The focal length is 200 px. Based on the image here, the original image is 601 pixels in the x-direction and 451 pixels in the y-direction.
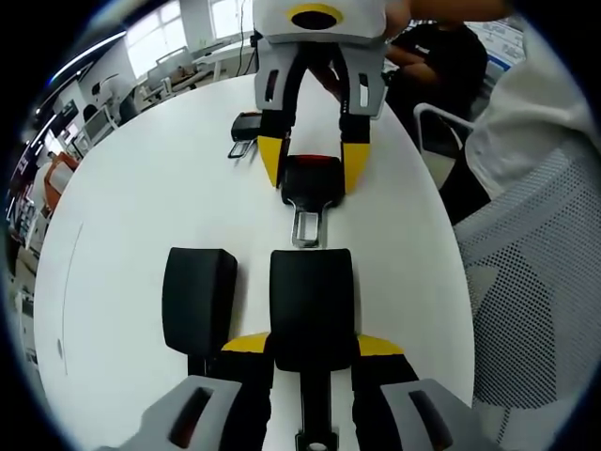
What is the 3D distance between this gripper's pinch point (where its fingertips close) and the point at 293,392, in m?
0.05

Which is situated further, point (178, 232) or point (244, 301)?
point (178, 232)

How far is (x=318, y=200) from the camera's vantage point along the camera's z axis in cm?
15.4

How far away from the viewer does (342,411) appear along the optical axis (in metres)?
0.10

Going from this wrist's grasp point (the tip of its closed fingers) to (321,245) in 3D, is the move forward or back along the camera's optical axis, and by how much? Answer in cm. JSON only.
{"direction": "forward", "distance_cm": 3.9}

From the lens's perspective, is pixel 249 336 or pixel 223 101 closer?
pixel 249 336

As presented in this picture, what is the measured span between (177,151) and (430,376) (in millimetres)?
381

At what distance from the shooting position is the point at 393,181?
0.19 m

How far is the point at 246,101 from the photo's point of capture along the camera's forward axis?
0.920ft

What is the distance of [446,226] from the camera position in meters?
0.16

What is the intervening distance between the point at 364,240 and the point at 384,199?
1.95 inches

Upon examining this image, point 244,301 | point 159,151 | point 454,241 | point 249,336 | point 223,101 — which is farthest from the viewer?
point 223,101

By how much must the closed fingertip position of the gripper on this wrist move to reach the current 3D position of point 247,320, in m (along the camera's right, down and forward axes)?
(-0.047, -0.002, 0.013)

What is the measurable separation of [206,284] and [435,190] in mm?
231

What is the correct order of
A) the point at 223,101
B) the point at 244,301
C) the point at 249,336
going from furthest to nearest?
the point at 223,101 → the point at 244,301 → the point at 249,336

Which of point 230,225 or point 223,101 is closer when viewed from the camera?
point 230,225

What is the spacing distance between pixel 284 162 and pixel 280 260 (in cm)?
9.4

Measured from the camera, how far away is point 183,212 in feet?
0.56

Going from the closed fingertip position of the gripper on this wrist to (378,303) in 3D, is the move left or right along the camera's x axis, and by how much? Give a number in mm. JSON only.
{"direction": "right", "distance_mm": 47}

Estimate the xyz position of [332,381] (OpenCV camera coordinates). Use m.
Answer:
(0.016, 0.095, 0.109)

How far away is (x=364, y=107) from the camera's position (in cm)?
12.0

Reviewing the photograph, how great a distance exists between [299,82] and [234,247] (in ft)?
0.50

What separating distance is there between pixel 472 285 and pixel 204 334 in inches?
8.76

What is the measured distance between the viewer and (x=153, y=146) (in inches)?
9.39

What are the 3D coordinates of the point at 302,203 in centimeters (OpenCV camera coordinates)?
(-0.5, -2.9, 15.4)

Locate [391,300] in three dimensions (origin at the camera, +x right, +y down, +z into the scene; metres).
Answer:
(0.060, 0.044, 0.134)

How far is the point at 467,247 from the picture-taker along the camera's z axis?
14.8 cm
